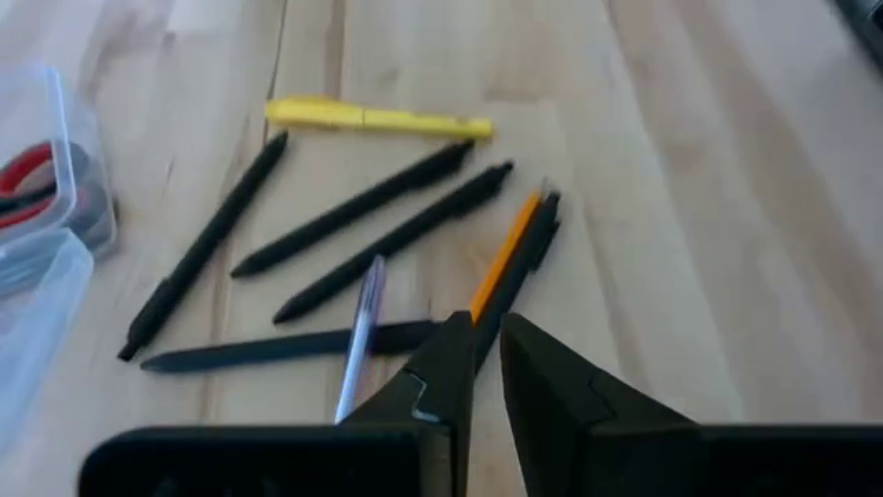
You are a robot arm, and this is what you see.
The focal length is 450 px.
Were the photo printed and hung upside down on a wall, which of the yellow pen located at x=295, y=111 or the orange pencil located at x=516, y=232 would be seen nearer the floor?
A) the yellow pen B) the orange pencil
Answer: A
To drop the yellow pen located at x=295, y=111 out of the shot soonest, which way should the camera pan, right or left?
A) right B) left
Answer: A
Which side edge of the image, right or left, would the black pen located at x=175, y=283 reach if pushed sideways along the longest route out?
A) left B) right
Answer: B
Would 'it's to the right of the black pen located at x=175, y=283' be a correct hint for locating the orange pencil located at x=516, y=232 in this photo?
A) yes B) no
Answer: A
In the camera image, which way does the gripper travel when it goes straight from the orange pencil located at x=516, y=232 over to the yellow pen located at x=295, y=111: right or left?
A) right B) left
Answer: B
